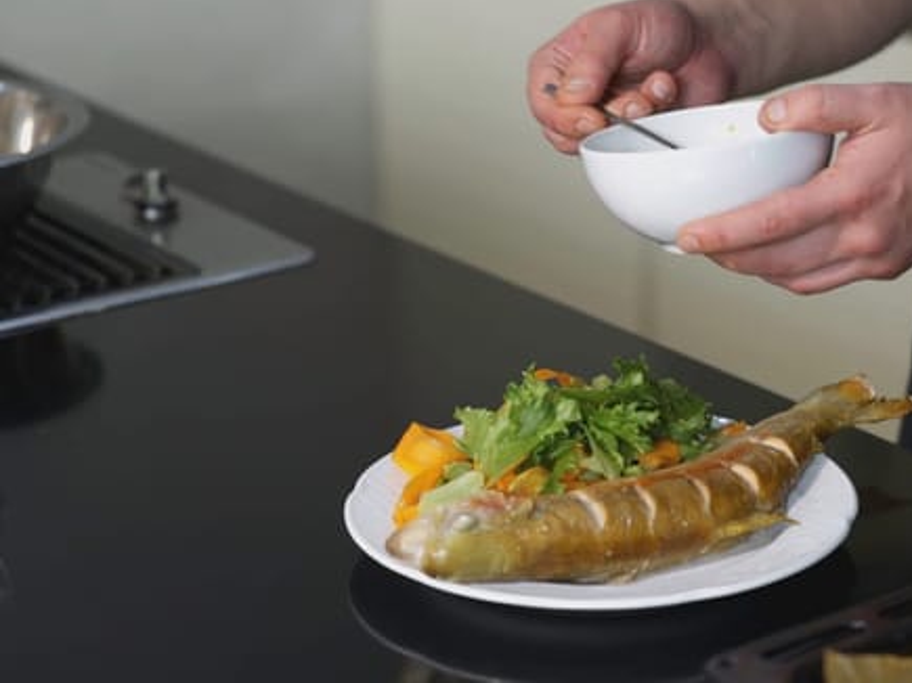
Give me a length estimate for the white plate. [cm] Digits only. 25
The white plate at 659,589 is how far from the white bowl at 697,166 in cm? Digits only. 22
Along whichever side is longest, how long is the white bowl at 697,166 in cm? Digits only. 13
